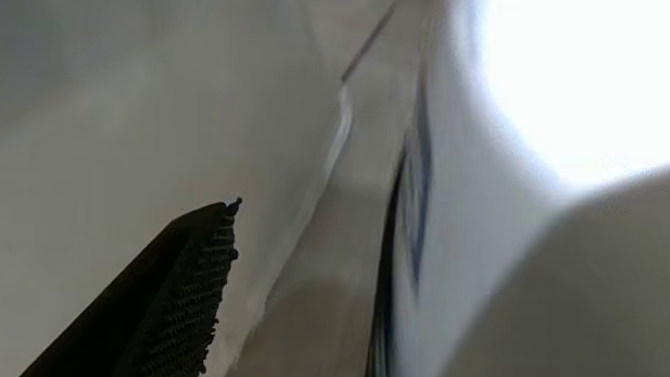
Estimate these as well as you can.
**Checking: how far is the spot at pixel 288,373 from my camera right now? Reply in plain English.**
Somewhere near 0.278 m.

**Checking: how far is the spot at pixel 395,0 from my camera right now? Reply in plain English.**
Somewhere near 0.440 m.

**Checking: how far is the spot at pixel 306,336 from my camera right now? Reply in plain English.**
Somewhere near 0.288 m.

**Checking: how far is the spot at pixel 315,353 from my camera right now? Reply in plain English.**
Somewhere near 0.283 m.

**Find the real distance, not the image one, between the spot at pixel 288,373 and the spot at pixel 395,0. Reply in plain English.**
Estimated: 0.253 m.

